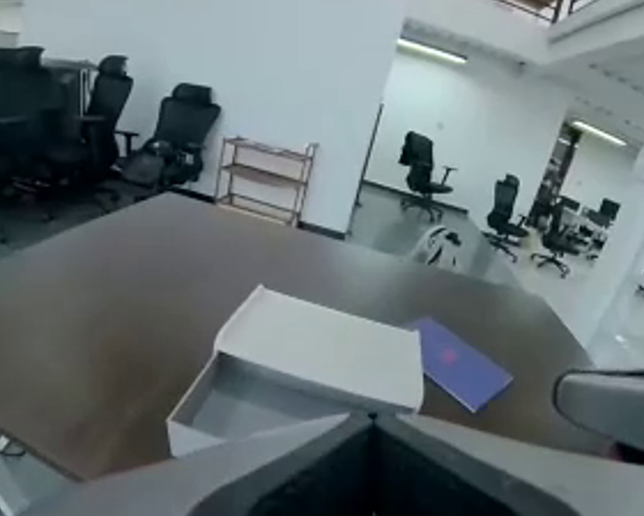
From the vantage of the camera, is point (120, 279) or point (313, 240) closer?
point (120, 279)

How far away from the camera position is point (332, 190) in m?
2.92

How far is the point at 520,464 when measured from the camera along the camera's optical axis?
2.40 inches

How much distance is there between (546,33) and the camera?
3.29m

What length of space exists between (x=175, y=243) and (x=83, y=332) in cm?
33.6

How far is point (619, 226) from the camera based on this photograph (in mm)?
1785

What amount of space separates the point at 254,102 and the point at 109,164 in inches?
48.70

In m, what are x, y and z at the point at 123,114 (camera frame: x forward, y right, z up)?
(2.837, -1.836, 1.283)

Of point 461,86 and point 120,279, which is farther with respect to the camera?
point 461,86

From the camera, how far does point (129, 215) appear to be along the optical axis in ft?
2.68

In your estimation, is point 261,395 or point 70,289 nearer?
point 261,395

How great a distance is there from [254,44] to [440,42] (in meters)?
3.22

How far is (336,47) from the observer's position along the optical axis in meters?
2.50

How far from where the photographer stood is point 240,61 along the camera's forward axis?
260.0cm

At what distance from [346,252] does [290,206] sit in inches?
79.88

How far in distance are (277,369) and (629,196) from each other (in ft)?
8.14

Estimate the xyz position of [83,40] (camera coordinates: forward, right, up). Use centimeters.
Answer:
(263.5, -229.5, 199.9)

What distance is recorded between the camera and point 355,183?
113.90 inches

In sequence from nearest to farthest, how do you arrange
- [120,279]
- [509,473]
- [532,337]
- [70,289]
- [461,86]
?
[509,473] < [70,289] < [120,279] < [532,337] < [461,86]

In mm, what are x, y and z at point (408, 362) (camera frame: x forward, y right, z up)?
(425, 109, -135)

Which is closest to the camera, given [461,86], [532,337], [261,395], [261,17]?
[261,395]

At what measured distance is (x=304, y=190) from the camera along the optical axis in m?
2.81

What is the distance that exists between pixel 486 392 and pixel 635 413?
1.441 feet
